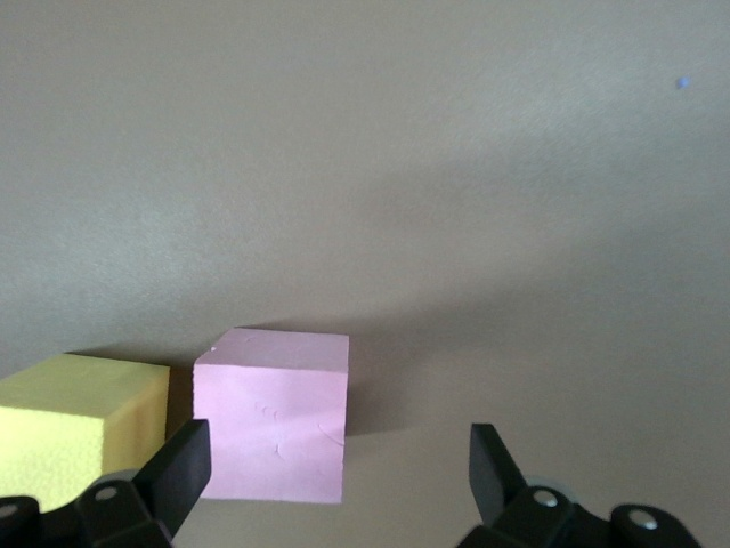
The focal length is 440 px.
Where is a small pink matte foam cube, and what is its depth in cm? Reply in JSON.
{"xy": [269, 388], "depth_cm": 18.2}
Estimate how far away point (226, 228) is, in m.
0.231
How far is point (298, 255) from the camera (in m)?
0.234
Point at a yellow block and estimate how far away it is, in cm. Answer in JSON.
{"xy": [82, 417], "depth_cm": 17.8}
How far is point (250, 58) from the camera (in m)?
0.220
